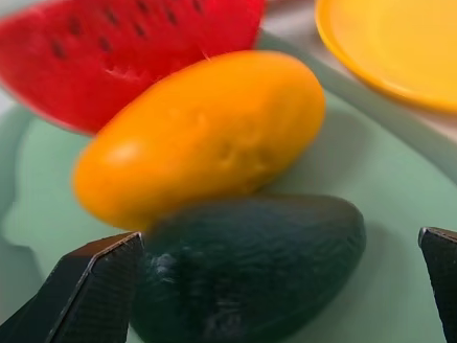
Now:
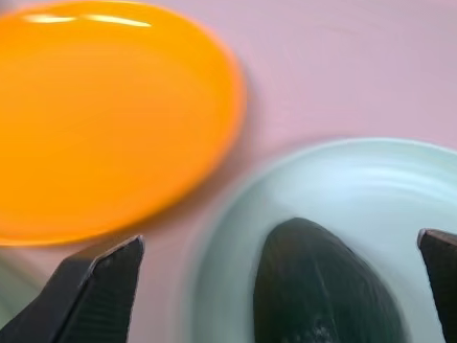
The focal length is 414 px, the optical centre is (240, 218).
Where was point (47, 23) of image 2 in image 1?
out of view
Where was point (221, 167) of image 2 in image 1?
out of view
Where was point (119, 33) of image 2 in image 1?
out of view
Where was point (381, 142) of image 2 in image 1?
out of view
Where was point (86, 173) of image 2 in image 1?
[455, 60]
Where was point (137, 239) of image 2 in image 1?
on the gripper
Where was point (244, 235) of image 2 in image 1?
out of view
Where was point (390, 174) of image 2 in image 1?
out of view
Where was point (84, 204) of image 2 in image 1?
out of view
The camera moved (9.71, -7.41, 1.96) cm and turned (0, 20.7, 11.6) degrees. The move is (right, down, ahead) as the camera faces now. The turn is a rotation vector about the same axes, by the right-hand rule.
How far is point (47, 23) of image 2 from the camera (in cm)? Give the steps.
In image 1: out of view, so can't triangulate
Depth by eye ≈ 28.9 cm
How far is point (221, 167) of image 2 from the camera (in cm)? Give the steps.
In image 1: out of view, so can't triangulate
Depth by eye ≈ 22.4 cm
